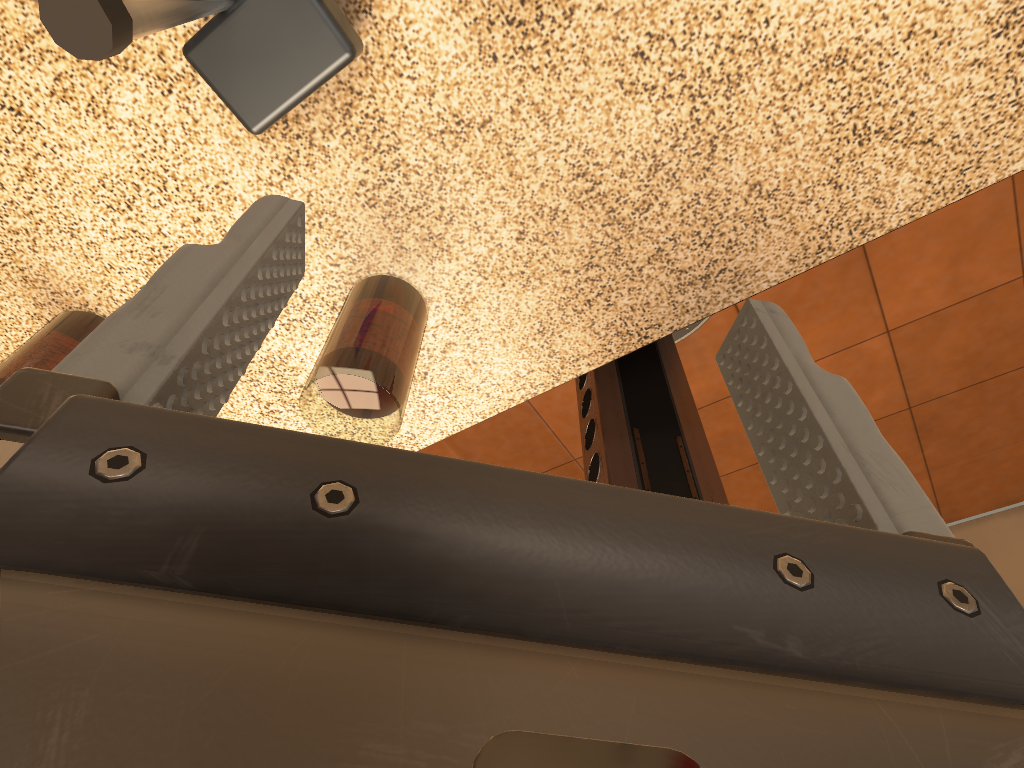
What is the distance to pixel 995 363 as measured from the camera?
1.855 metres

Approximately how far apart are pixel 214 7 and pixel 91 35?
13.6cm

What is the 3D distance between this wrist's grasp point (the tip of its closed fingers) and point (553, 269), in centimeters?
49.6

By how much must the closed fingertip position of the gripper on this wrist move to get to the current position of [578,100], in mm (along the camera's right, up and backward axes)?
(56, 229, -379)

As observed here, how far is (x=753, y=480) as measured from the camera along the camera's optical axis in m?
2.215

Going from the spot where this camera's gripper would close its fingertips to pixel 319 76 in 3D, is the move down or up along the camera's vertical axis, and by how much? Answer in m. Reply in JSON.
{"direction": "up", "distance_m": 0.219}

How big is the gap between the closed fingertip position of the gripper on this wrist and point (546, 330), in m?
0.536

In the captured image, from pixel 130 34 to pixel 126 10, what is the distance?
11 millimetres

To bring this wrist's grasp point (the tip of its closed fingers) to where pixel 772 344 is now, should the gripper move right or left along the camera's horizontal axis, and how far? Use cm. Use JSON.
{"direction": "right", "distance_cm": 5.6}

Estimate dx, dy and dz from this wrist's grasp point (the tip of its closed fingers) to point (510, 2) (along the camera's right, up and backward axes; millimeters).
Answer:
(-5, 288, -333)

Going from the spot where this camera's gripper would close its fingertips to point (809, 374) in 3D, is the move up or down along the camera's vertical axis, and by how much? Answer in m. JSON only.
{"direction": "down", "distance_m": 0.023}

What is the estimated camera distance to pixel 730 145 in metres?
0.550

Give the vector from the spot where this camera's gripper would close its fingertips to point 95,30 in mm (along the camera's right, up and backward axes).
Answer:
(-217, 156, -151)

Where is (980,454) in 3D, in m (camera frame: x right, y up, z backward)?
(1.672, -0.252, -2.104)

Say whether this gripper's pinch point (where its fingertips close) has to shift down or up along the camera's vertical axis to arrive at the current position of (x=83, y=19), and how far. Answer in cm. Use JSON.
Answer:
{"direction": "up", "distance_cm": 16.0}

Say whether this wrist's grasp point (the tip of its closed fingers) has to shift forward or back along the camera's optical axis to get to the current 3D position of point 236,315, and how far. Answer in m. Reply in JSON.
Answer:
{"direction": "back", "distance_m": 0.044}

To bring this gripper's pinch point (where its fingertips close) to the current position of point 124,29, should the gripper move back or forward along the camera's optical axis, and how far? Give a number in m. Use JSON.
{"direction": "forward", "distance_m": 0.161}

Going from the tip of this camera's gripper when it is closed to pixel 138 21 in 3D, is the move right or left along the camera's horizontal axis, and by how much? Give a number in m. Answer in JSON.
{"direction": "left", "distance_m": 0.212}

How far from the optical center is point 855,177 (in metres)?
0.566
